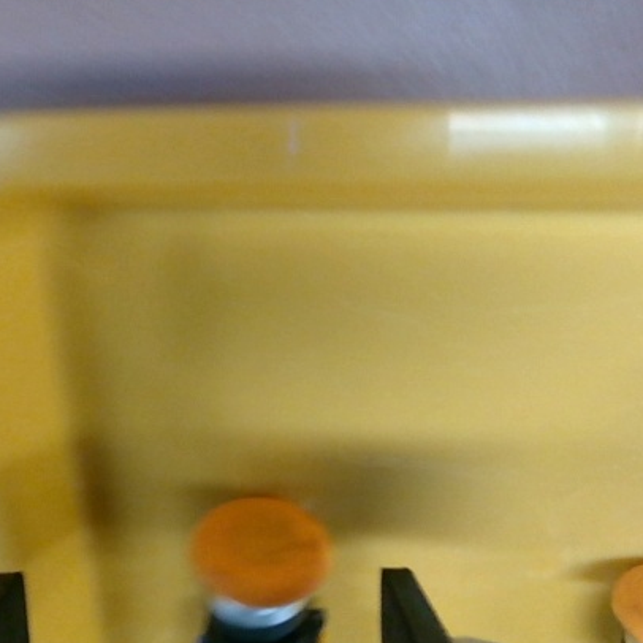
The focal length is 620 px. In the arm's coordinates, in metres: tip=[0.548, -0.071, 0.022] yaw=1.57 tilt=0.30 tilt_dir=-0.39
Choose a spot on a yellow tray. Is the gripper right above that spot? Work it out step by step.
Yellow tray: pixel (453, 328)
Where the gripper would land: (203, 581)
Error right in the picture ≈ 0.062 m
Error up in the picture ≈ 0.065 m
Picture right, in the arm's axes = (cos(yaw), sin(yaw)) = (cos(1.57), sin(1.57)) = (0.001, 1.000)
Picture up, in the arm's axes = (-sin(yaw), cos(yaw)) = (-1.000, 0.001)
Move = error right × picture right + error up × picture up = 0.062 × (0.001, 1.000) + 0.065 × (-1.000, 0.001) = (-0.065, 0.062) m
New position = tip + move = (0.548, -0.071) + (-0.065, 0.062) = (0.483, -0.009) m
Distance to move = √((-0.065)² + 0.062²) = 0.090 m
Lined up (within 0.02 m)? 0.090 ≥ 0.02, so no
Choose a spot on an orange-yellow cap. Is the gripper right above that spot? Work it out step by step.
Orange-yellow cap: pixel (260, 550)
Where the gripper would land: (203, 581)
Error right in the picture ≈ 0.015 m
Error up in the picture ≈ 0.006 m
Picture right, in the arm's axes = (cos(yaw), sin(yaw)) = (cos(1.57), sin(1.57)) = (0.001, 1.000)
Picture up, in the arm's axes = (-sin(yaw), cos(yaw)) = (-1.000, 0.001)
Move = error right × picture right + error up × picture up = 0.015 × (0.001, 1.000) + 0.006 × (-1.000, 0.001) = (-0.006, 0.015) m
New position = tip + move = (0.548, -0.071) + (-0.006, 0.015) = (0.542, -0.056) m
Distance to move = √((-0.006)² + 0.015²) = 0.016 m
Lined up (within 0.02 m)? 0.016 < 0.02, so yes
